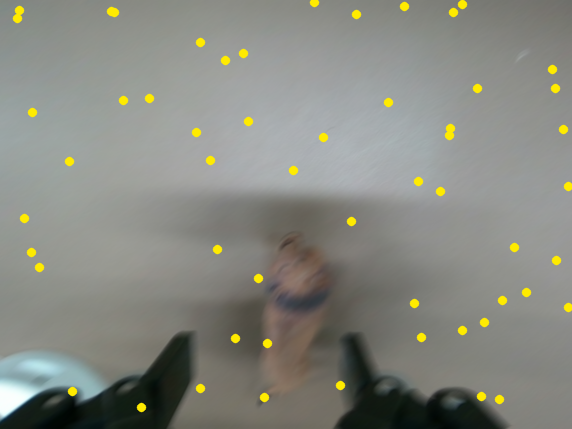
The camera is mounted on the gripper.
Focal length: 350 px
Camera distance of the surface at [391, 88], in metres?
Somewhere near 0.215 metres.

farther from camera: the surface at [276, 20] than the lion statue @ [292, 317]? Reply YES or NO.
YES

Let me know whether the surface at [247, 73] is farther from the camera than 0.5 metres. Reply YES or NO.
NO

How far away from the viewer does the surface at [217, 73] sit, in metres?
Looks like 0.220 metres.

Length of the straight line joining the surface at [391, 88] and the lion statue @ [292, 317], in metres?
About 0.152 metres.

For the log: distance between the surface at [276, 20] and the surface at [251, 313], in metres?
0.192 metres

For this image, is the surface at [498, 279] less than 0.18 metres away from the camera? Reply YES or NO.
NO

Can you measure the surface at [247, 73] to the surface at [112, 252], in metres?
My estimate is 0.151 metres.

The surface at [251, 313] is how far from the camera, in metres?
It's roughly 0.239 metres from the lens.

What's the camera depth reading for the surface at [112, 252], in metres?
Roughly 0.238 metres from the viewpoint.

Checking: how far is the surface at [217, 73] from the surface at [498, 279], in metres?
I get 0.227 metres.

